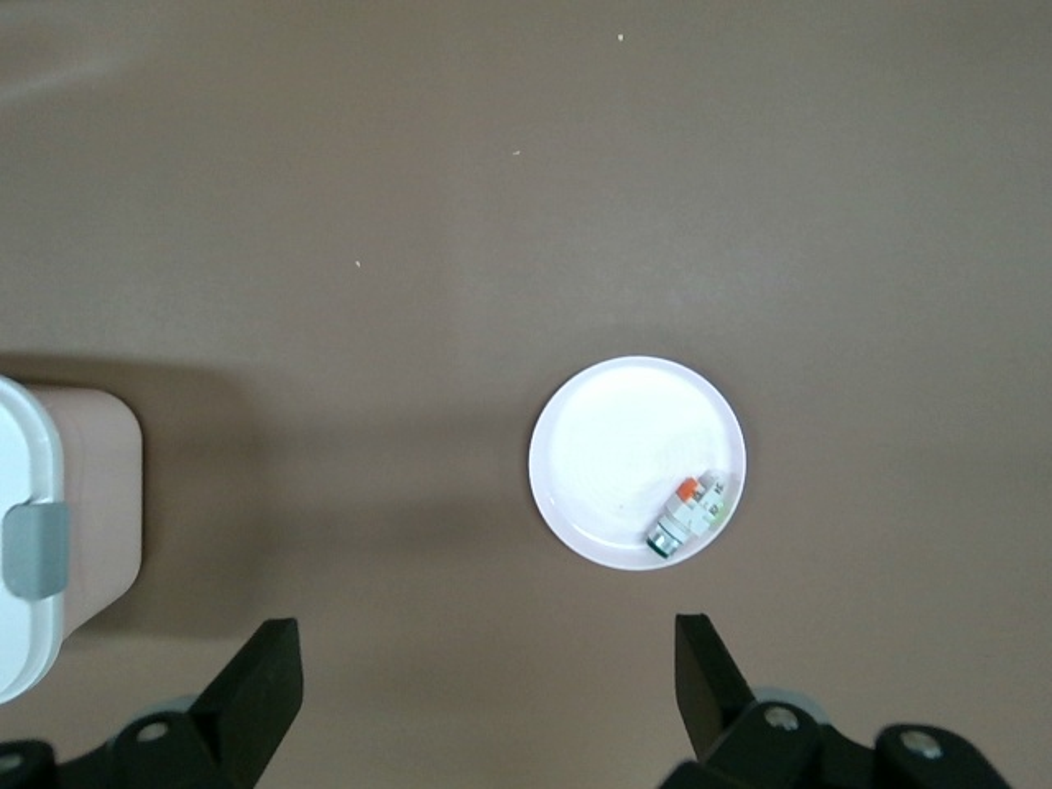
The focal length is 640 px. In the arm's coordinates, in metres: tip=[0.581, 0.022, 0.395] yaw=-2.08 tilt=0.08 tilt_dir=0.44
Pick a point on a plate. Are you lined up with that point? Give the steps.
Plate: pixel (633, 426)
Spot straight below the gripper: (542, 434)
Error right in the image: about 0.079 m
Error up in the image: about 0.005 m
Image right, in the arm's axes = (cos(yaw), sin(yaw)) = (cos(-2.08), sin(-2.08)) = (-0.487, -0.873)
Image up, in the arm's axes = (-sin(yaw), cos(yaw)) = (0.873, -0.487)
Move = error right * image right + error up * image up = 0.079 * (-0.487, -0.873) + 0.005 * (0.873, -0.487) = (-0.034, -0.071) m
Goal = tip + move = (0.581, 0.022) + (-0.034, -0.071) = (0.547, -0.049) m
Distance to move = sqrt((-0.034)^2 + (-0.071)^2) = 0.079 m
Lined up (within 0.02 m)? 0.079 >= 0.02, so no
